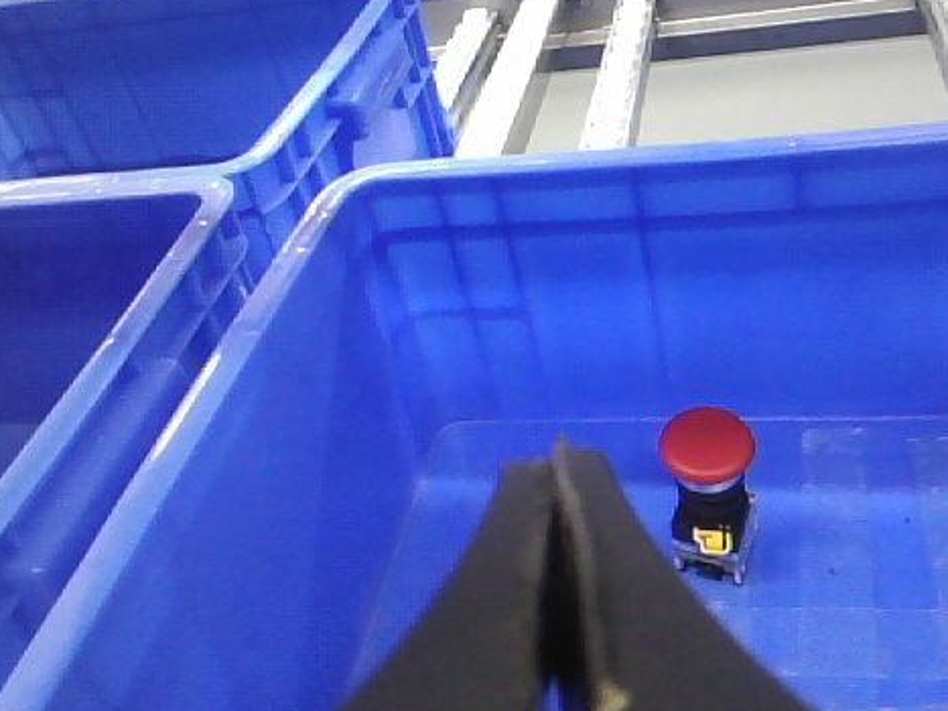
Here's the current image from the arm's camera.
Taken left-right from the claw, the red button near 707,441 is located 6.6 centimeters to the right.
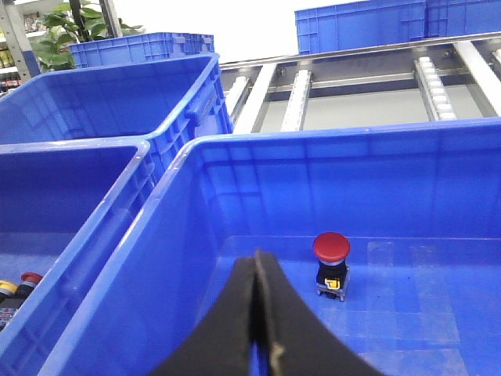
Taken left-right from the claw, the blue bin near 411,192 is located 18.4 centimeters to the right.
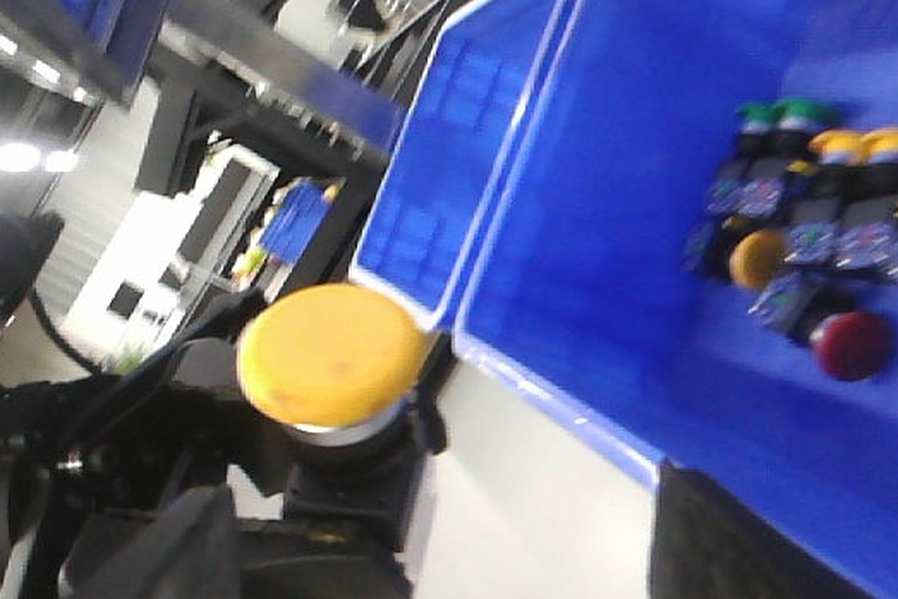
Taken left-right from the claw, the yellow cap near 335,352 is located 2.2 centimeters to the left.
